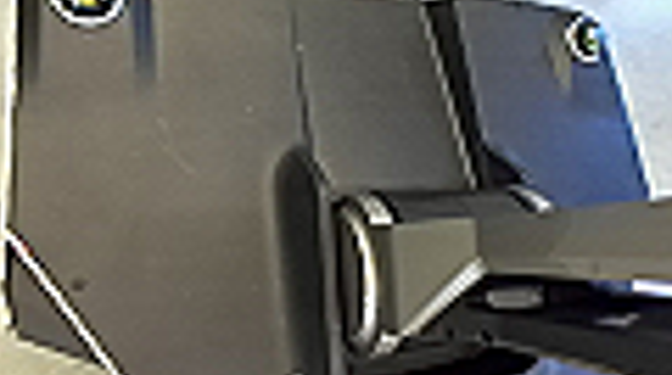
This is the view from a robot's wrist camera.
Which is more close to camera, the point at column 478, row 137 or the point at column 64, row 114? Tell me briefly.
The point at column 64, row 114, I think.
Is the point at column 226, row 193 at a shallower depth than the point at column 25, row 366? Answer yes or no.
Yes.
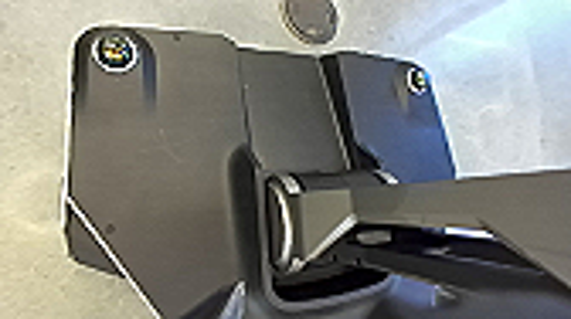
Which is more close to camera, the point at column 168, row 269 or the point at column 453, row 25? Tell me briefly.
The point at column 168, row 269, I think.
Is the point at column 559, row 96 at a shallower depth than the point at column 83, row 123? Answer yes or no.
No.
